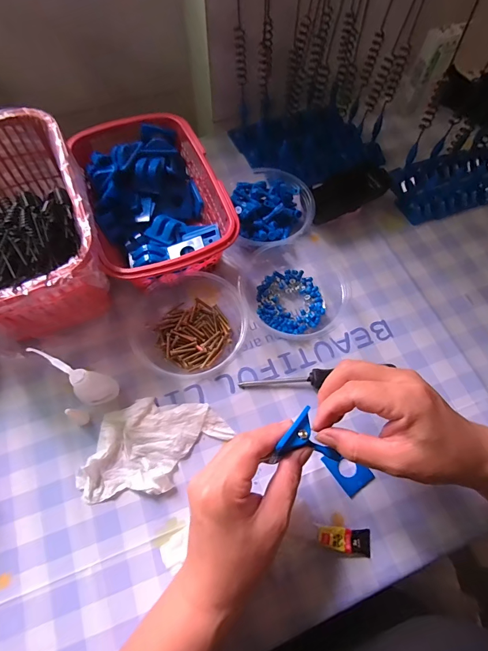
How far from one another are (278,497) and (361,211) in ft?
1.203

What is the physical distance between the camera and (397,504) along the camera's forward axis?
1.043ft

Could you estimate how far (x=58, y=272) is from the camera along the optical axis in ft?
0.922

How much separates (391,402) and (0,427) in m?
0.355

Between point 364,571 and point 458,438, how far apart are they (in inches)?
5.98

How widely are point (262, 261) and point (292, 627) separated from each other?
0.353m

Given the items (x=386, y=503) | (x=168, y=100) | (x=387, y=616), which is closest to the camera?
(x=386, y=503)

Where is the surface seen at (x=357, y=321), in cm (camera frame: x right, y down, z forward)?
(12.9, -0.4, 38.8)

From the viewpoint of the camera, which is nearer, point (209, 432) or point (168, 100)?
point (209, 432)

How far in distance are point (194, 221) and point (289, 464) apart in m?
0.314

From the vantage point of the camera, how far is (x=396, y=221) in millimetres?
446

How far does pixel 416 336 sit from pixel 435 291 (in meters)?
0.067

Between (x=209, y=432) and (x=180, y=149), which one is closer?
(x=209, y=432)

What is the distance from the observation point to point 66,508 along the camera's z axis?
0.307m

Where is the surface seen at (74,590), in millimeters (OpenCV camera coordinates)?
(-140, 219, 284)

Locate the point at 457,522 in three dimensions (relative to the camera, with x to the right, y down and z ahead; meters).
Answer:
(0.195, 0.179, 0.312)

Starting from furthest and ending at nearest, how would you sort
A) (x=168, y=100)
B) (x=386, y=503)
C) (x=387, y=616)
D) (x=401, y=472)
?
(x=168, y=100) > (x=387, y=616) > (x=386, y=503) > (x=401, y=472)

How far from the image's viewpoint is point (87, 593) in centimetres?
28.4

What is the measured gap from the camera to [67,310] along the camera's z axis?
1.105 feet

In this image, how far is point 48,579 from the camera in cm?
28.7

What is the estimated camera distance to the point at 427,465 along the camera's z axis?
0.751ft

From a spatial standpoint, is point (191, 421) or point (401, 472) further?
point (191, 421)

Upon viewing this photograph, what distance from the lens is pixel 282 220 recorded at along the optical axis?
423mm
